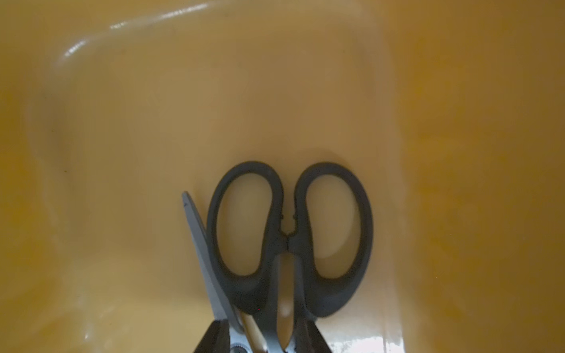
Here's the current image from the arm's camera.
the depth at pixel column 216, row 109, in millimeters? Its depth is about 100 millimeters.
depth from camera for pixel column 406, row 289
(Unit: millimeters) It's roughly 104 millimeters from the lens.
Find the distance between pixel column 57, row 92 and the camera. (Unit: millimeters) Looks like 103 millimeters.
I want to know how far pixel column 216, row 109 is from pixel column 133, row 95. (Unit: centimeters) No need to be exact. ~3 centimeters
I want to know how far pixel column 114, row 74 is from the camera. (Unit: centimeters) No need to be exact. That's 10 centimeters.
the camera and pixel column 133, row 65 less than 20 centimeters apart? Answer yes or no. Yes
